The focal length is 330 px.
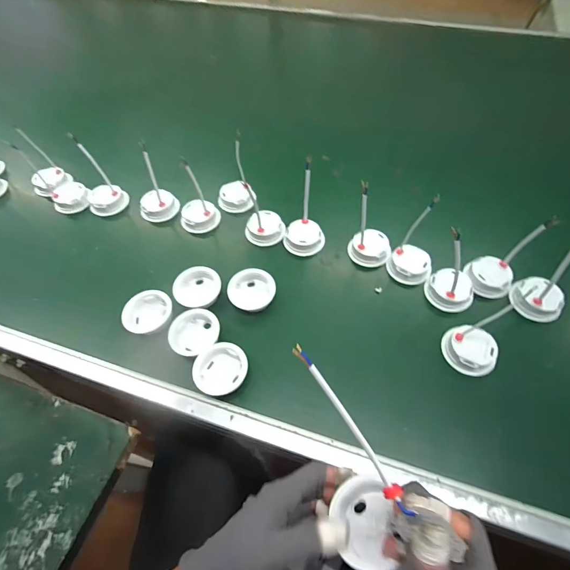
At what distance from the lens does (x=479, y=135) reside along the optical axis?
3.991ft

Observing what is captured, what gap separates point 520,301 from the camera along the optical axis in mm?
503

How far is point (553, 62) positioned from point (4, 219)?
1.539 metres

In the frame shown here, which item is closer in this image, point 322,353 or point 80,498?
point 80,498

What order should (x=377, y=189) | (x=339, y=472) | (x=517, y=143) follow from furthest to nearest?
(x=377, y=189) > (x=517, y=143) > (x=339, y=472)

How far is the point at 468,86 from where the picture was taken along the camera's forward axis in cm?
124.3

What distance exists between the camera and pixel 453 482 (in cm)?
37.3

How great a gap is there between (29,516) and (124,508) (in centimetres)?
21.9

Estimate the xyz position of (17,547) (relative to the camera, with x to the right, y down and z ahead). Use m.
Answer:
(-0.309, 0.306, 0.379)

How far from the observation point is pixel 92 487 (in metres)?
0.409

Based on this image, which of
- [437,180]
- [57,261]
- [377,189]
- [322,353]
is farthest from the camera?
[377,189]

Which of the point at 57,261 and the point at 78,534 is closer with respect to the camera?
the point at 78,534

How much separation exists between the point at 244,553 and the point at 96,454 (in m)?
0.279

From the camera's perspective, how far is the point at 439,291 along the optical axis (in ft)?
1.632

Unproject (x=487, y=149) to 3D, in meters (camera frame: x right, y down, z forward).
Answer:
(0.740, -0.489, 1.184)

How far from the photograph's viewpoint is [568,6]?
122.5 centimetres

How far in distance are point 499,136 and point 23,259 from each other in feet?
4.787

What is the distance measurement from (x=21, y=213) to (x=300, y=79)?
5.159ft

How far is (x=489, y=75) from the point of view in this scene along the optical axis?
1173 mm

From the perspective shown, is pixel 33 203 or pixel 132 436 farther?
pixel 33 203

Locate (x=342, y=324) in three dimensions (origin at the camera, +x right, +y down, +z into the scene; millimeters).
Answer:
(109, 75, 604)

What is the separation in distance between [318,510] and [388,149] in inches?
63.29

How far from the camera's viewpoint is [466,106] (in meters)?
1.257
